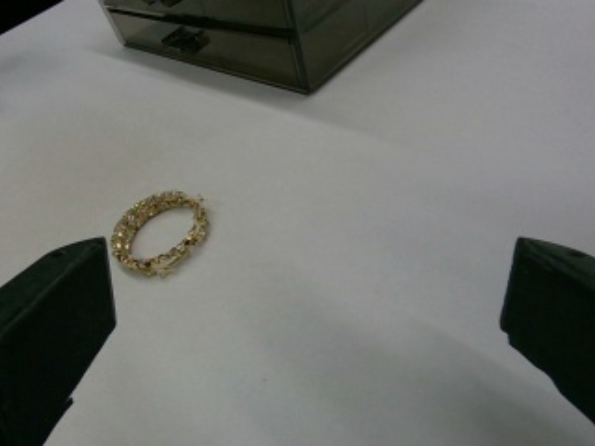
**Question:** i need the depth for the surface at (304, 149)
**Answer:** I'd say 20 centimetres.

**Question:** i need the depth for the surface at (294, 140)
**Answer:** I'd say 21 centimetres.

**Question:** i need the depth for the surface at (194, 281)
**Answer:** I'd say 16 centimetres.

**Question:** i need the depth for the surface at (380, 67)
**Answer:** I'd say 24 centimetres.

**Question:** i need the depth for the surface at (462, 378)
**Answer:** I'd say 12 centimetres.

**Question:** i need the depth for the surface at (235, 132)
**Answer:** I'd say 23 centimetres.

